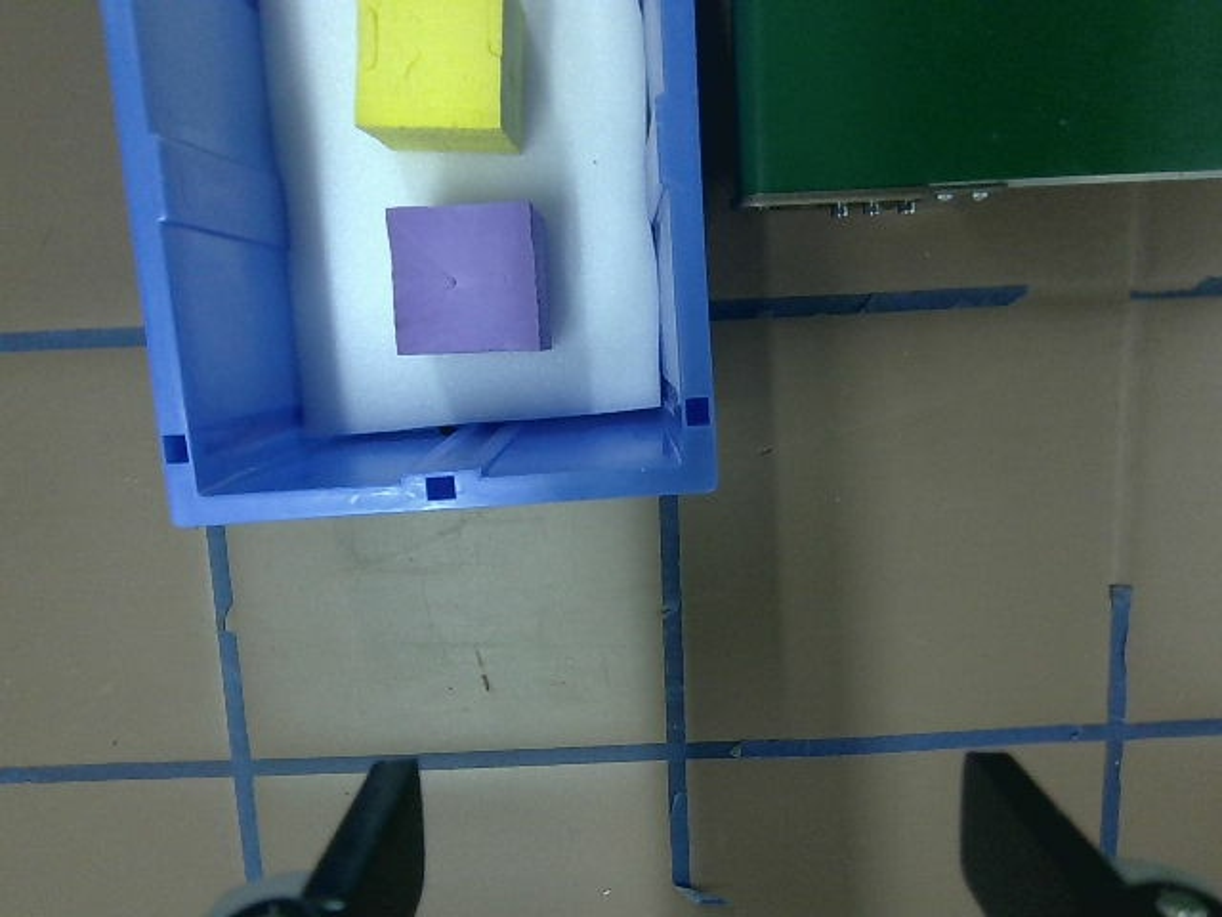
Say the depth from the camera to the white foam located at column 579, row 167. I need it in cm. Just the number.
42
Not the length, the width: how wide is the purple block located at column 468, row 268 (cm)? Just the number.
6
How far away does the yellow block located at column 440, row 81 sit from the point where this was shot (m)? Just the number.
0.36
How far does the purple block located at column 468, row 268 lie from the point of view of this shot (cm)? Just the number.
38
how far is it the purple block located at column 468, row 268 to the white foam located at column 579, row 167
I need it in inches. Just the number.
3
